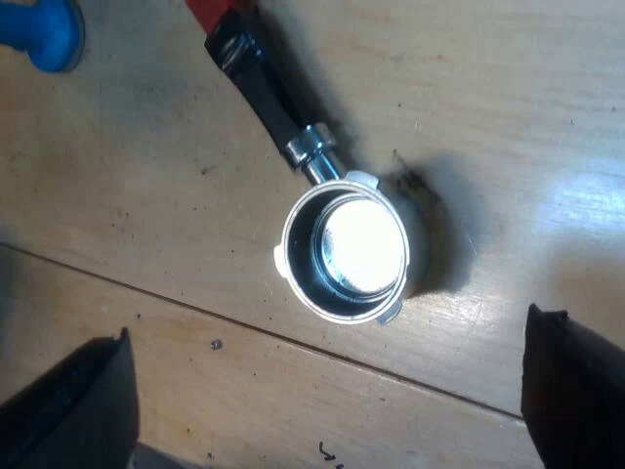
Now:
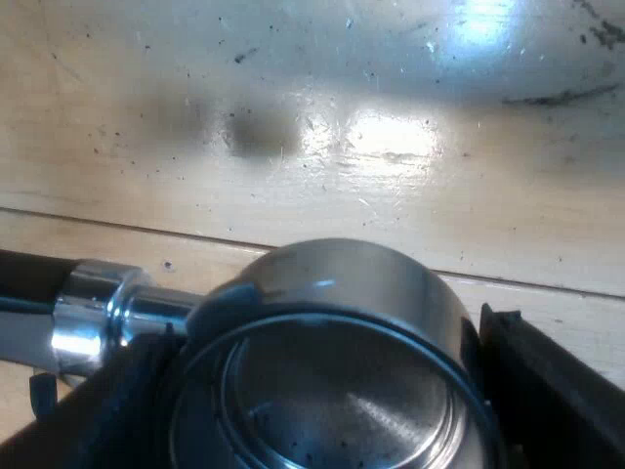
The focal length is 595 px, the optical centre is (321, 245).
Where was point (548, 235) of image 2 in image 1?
[377, 325]
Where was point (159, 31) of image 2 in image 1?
[162, 149]
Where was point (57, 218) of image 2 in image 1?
[80, 271]
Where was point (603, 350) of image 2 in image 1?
[413, 430]
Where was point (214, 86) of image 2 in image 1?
[187, 188]
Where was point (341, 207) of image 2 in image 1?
[251, 285]
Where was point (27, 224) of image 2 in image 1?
[62, 273]
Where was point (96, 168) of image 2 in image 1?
[110, 237]
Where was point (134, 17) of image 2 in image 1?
[150, 138]
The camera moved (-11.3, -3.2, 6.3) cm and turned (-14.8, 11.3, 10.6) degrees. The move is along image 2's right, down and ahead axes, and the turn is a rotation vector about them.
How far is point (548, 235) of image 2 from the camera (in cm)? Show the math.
Match in image 1: (377, 325)
Lens distortion: small
Without the rotation = (377, 325) rotated by (14.8, -11.3, -10.6) degrees = (259, 170)
Parallax in x = 259 - 548 = -289 px
Pixels from centre = 259 - 321 = -62 px
Depth = (focal length × move right - pixels from centre × move ahead) / parallax = (595 × (-11.3) - (-62) × 6.3) / (-289) = (-6723.5 - (-390.6)) / (-289) = -6332.9 / (-289) = 21.9 cm
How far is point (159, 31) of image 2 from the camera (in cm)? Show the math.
Match in image 1: (162, 149)
Lens distortion: small
Without the rotation = (162, 149) rotated by (14.8, -11.3, -10.6) degrees = (-25, 15)
Parallax in x = -25 - 159 = -184 px
Pixels from centre = -25 - 321 = -346 px
Depth = (focal length × move right - pixels from centre × move ahead) / parallax = (595 × (-11.3) - (-346) × 6.3) / (-184) = (-6723.5 - (-2179.8)) / (-184) = -4543.7 / (-184) = 24.7 cm
